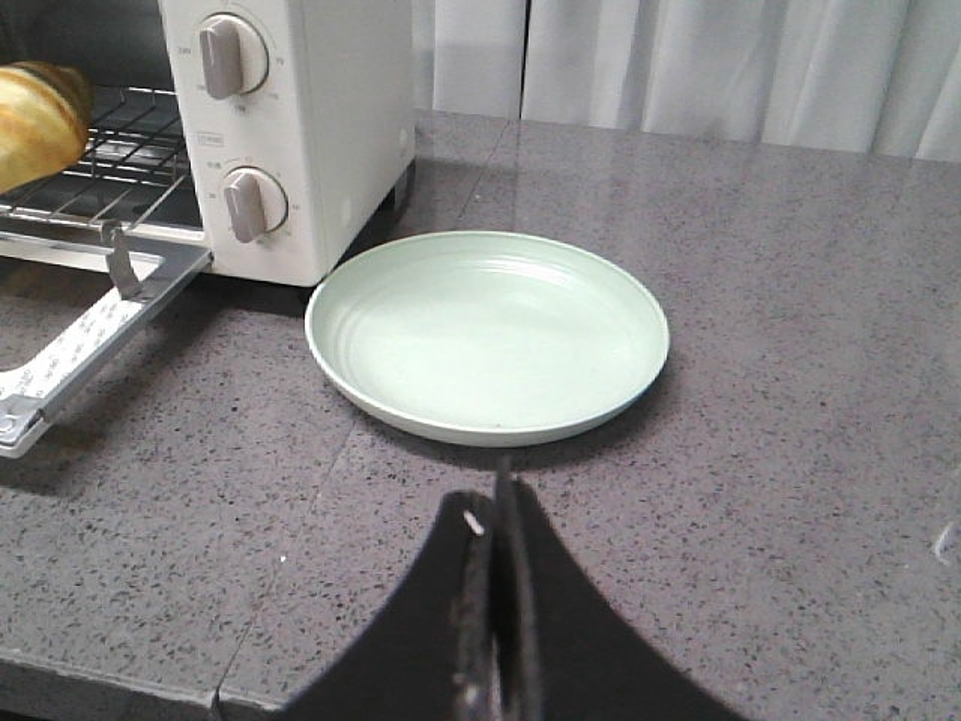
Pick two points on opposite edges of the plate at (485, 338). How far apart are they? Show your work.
Real size ≈ 18.8 cm
Edge pixels: (308, 339), (667, 339)
Size in the image = 667 − 308 = 359 px
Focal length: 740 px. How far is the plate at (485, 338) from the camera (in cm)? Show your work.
Depth = focal length × real size / size in the image = 740 × 18.8 / 359 = 38.8 cm
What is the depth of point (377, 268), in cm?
45.2
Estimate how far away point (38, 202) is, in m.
0.493
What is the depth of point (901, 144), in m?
0.700
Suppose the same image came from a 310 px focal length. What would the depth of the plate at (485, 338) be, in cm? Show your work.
Depth = focal length × real size / size in the image = 310 × 18.8 / 359 = 16.2 cm
